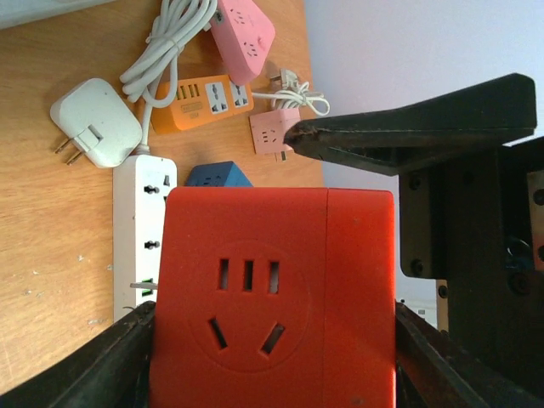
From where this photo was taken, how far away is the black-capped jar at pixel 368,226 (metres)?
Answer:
Not in the image.
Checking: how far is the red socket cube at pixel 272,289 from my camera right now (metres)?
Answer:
~0.080 m.
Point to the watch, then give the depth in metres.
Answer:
Not visible.
